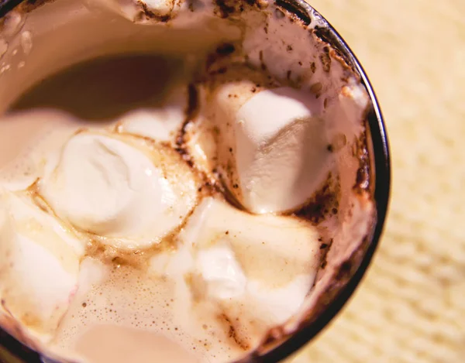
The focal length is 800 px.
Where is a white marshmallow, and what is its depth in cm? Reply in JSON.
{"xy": [118, 190], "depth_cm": 15.8}
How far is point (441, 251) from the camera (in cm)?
18.1
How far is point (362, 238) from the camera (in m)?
0.14
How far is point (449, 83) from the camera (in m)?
0.19
